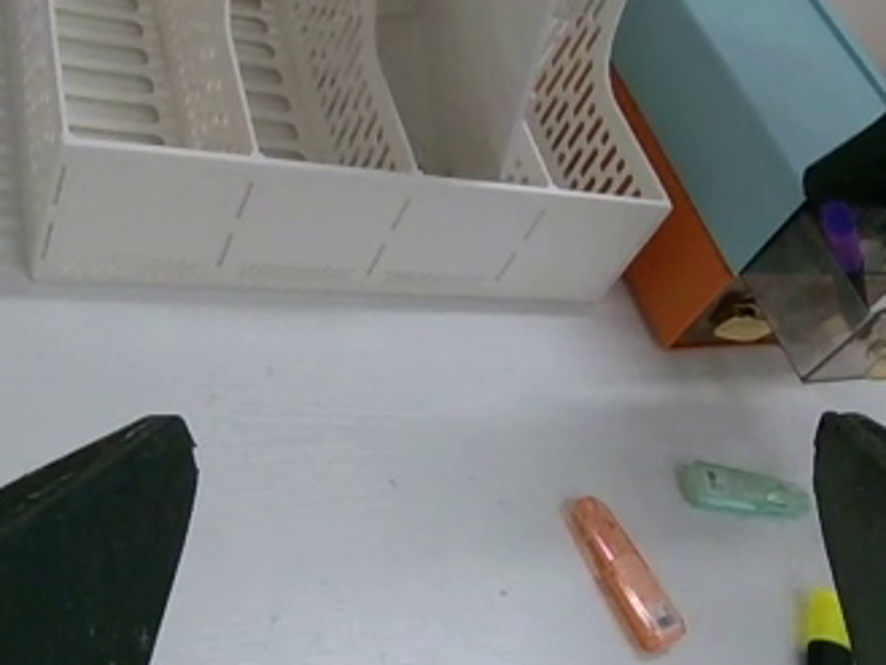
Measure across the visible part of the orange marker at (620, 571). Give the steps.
Actual size ≈ 8.4 cm
Edges: (577, 501), (669, 648)
Apparent size = √((669 − 577)² + (648 − 501)²) = 173 px
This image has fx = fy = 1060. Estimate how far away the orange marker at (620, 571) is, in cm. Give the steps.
Distance from the camera = focal length × actual size / apparent size = 1060 × 8.4 / 173 = 51.5 cm
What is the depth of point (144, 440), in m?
0.135
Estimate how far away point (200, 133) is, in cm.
54.2
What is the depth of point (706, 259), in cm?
61.9
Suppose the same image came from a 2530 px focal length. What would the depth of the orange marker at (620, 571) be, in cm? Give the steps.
Distance from the camera = focal length × actual size / apparent size = 2530 × 8.4 / 173 = 122.8 cm
